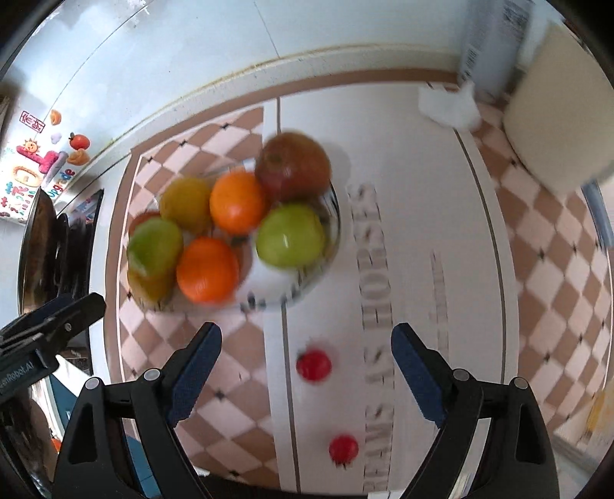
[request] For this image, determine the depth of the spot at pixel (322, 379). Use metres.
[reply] 0.190 metres
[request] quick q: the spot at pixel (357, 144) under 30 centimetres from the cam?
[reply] yes
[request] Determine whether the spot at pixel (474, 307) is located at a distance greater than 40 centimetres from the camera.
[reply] no
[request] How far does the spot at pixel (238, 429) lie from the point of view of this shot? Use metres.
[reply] 0.215 metres
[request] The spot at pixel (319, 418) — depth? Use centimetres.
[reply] 20.1 centimetres
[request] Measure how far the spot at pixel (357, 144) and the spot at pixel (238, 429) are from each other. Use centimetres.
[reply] 36.0 centimetres
